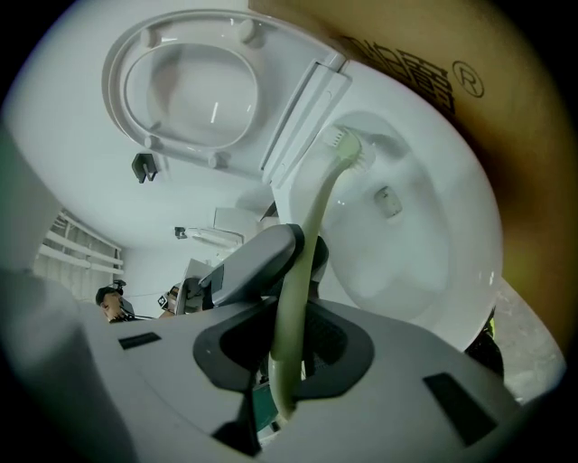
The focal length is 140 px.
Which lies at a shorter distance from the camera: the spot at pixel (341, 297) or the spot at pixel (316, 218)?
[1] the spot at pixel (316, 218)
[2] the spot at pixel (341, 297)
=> 1
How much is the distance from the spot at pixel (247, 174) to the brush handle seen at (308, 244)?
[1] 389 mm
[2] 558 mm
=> 1
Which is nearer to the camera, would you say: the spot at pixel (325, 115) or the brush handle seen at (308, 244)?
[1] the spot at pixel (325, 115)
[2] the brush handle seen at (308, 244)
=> 2
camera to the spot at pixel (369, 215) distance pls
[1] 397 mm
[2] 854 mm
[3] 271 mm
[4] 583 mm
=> 1
